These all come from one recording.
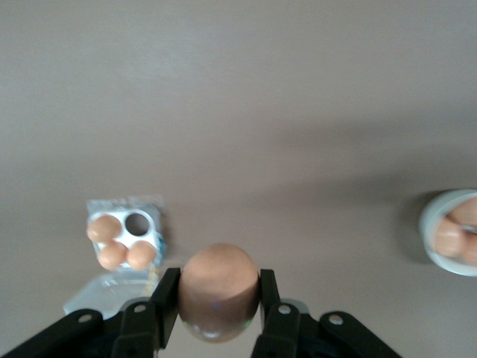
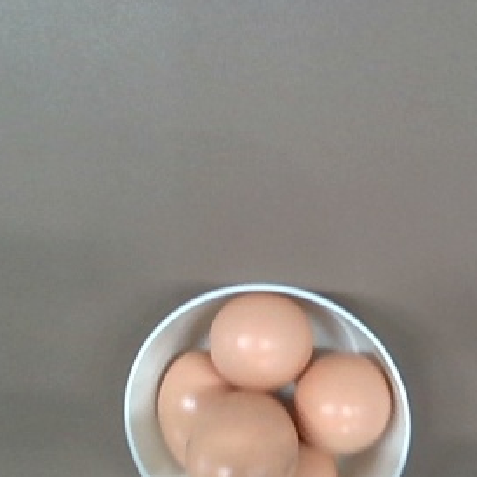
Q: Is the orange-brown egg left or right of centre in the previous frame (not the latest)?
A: Left.
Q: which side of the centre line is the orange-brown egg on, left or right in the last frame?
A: Right.
